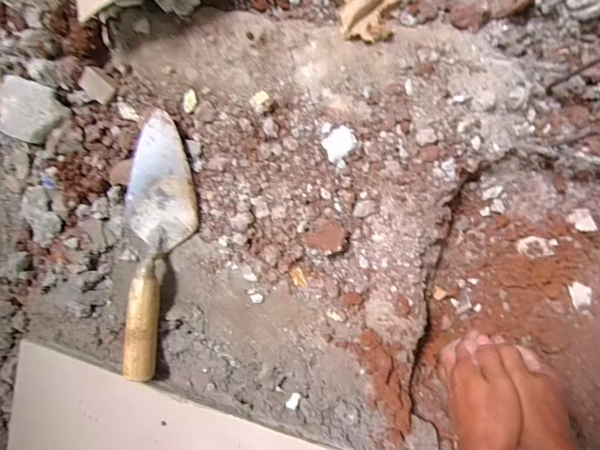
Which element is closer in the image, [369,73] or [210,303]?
[369,73]

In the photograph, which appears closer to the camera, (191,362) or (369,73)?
(369,73)

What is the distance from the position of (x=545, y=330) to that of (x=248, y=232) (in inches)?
14.07

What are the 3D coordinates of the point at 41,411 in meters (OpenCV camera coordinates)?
(-0.327, 0.236, 0.468)

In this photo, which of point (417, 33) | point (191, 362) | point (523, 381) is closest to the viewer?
point (523, 381)

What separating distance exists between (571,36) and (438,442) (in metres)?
0.474

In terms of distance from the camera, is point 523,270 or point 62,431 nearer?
point 523,270

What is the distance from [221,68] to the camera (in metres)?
0.440

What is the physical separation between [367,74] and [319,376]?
0.335m

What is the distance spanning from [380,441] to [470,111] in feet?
1.187

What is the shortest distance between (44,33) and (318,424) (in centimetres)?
57.4

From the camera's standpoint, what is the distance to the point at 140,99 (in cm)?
46.4

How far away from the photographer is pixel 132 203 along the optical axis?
460 mm

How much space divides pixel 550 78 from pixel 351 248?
305 mm

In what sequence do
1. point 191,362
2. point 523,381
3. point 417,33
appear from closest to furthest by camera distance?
1. point 523,381
2. point 417,33
3. point 191,362

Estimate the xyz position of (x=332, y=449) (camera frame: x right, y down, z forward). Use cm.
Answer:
(3.4, 23.6, 39.3)

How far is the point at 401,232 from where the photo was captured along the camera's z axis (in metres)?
0.396

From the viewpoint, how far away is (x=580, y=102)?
43.0 cm

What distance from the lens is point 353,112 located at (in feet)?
1.320

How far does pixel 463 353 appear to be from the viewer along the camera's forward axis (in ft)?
1.316

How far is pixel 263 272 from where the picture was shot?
0.438 m

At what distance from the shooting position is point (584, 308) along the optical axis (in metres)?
0.432

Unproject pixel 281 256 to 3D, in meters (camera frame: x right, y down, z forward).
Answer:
(-0.021, 0.037, 0.431)
